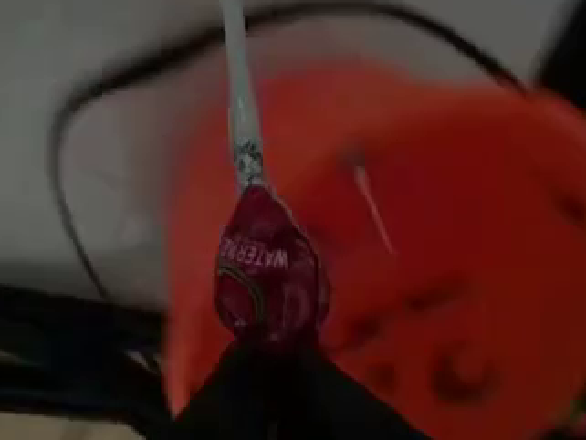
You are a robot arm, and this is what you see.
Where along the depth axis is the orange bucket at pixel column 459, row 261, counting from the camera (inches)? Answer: About 12.1 in
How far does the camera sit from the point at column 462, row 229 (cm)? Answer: About 30.2 cm
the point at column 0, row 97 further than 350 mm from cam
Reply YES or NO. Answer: NO
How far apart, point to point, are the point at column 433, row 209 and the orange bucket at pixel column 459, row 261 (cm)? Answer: About 2.9 cm
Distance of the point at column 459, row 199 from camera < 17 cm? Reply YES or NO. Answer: NO
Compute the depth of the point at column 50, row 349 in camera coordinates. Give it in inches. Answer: About 11.3 in
